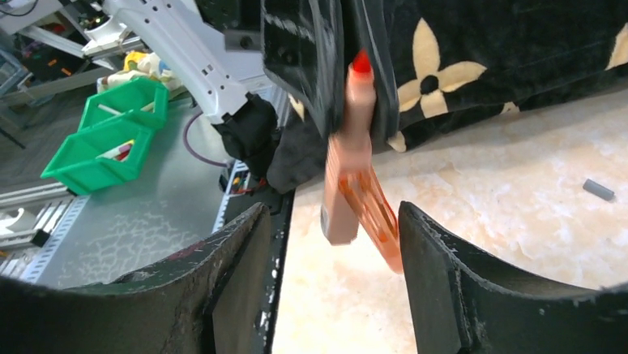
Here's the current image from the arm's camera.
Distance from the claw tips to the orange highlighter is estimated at 1.1 in.
